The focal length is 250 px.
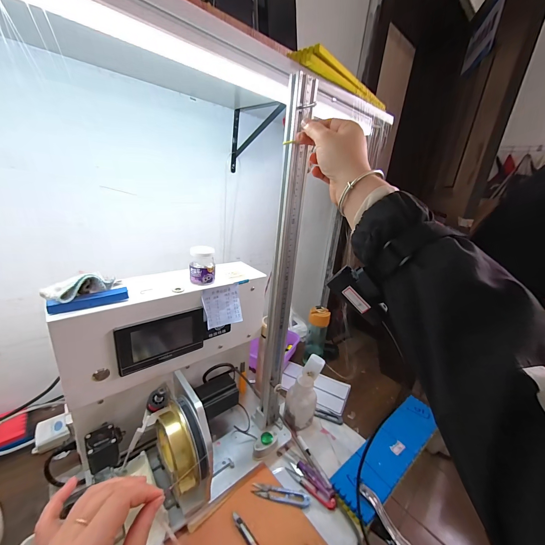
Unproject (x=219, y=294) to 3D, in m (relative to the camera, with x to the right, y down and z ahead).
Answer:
(-0.098, 0.041, 0.466)

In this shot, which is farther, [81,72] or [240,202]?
[240,202]

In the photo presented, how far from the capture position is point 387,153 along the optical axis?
1.811 meters

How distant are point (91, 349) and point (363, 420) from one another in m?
0.600

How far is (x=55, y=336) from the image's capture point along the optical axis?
1.062ft

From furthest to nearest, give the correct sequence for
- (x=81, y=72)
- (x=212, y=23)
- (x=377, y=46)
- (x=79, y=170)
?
(x=377, y=46), (x=79, y=170), (x=81, y=72), (x=212, y=23)

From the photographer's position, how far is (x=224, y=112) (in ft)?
2.151

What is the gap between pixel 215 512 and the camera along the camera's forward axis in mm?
418

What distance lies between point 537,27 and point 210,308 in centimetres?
120.2

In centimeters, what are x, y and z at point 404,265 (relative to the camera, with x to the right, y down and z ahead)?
(12.1, -0.6, 23.2)

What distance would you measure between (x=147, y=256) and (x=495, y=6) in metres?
1.580

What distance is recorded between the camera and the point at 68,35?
442mm

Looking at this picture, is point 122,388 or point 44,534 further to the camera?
point 122,388

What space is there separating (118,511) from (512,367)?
1.067 feet

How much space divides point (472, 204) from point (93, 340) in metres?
1.225

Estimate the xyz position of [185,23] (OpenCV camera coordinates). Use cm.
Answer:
(-11.0, -31.6, 32.1)

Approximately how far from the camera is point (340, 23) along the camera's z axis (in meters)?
0.885

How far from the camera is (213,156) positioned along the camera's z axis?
2.245 ft

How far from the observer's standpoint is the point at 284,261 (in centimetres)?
43.6

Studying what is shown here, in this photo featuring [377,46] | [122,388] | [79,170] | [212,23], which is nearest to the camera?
[212,23]

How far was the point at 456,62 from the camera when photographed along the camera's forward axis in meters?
1.355

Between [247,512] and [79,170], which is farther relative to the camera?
[79,170]

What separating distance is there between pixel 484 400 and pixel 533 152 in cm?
192.0
